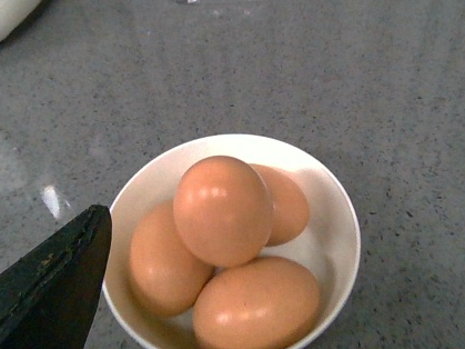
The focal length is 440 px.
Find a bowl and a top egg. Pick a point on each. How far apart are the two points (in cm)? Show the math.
Bowl: pixel (326, 248), depth: about 21.5 cm
Top egg: pixel (223, 209), depth: about 17.2 cm
Offset in the image plane: about 5.5 cm
Depth offset = 21.5 - 17.2 = 4.3 cm
Total distance = sqrt(offset in the image plane^2 + depth offset^2) = sqrt(5.5^2 + 4.3^2) = 7.0 cm
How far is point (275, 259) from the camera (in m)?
0.196
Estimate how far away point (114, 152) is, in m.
0.299
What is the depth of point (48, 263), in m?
0.077
